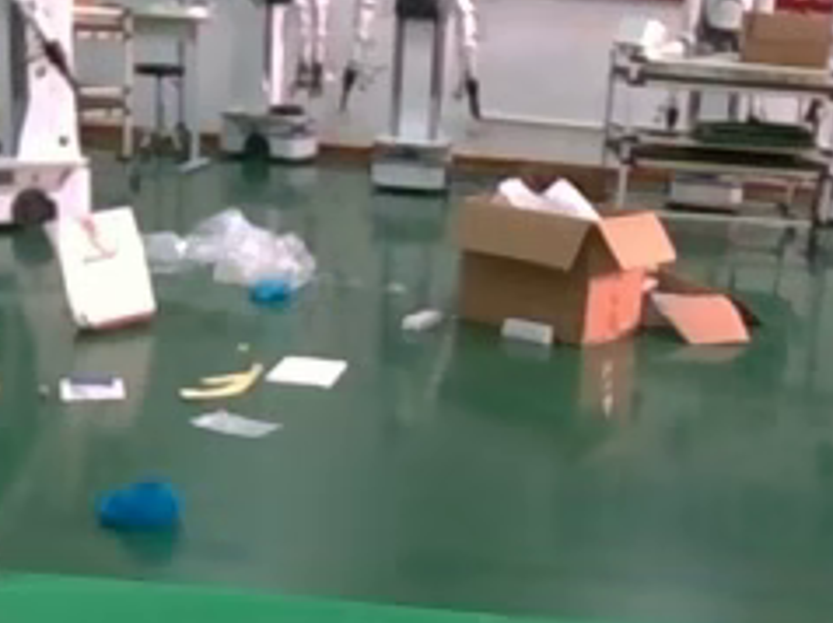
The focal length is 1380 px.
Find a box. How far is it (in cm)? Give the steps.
Position in the image: (558, 271)
Edges: (462, 262), (647, 283)
Apparent span = √((647 − 462)² + (283 − 262)²) = 186 px
Real span ≈ 60.1 cm
Depth = focal length × real span / apparent span = 1380 × 60.1 / 186 = 445.9 cm
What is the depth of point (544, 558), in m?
2.831
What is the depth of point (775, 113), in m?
6.386
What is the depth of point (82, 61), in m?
6.685
